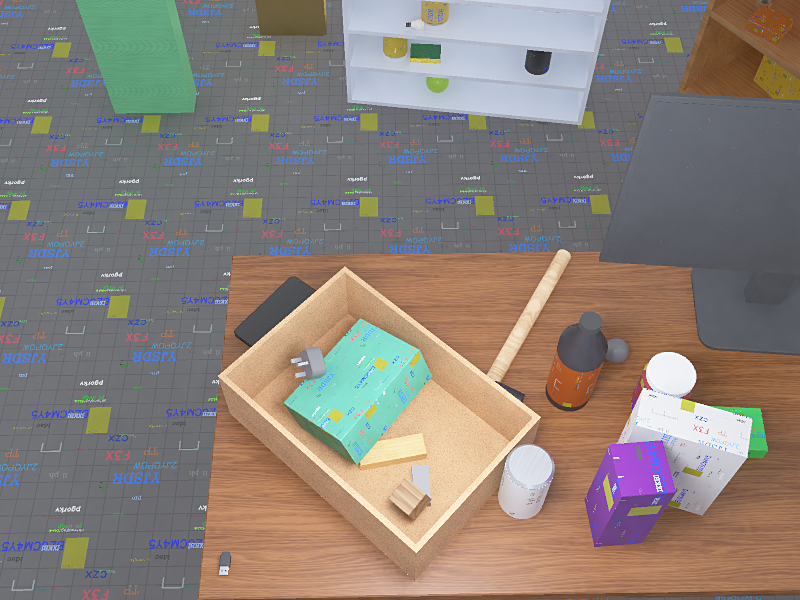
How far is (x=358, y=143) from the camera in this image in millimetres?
2844

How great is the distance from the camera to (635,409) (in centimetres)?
124.2

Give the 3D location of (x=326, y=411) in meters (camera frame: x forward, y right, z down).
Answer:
(1.322, -0.105, 0.159)

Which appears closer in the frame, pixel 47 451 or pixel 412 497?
pixel 412 497

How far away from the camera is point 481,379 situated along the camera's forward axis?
1.330 meters

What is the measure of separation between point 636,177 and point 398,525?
1.944 feet

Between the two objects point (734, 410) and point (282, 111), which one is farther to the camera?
point (282, 111)

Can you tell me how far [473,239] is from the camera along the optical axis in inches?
104.09

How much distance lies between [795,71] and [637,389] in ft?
4.037

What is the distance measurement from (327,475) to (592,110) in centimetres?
199.8

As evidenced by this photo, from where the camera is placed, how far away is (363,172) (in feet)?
9.120

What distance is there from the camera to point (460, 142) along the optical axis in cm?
284.8

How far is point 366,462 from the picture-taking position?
1356mm

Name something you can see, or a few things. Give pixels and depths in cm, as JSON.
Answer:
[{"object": "plug", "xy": [224, 563], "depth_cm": 128.9}, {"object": "cube", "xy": [410, 498], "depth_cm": 129.4}]

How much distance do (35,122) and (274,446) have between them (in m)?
1.953

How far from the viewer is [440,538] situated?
1250mm

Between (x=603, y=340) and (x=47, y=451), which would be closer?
(x=603, y=340)

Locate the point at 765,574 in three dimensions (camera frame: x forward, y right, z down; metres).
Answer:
(1.294, 0.509, 0.382)
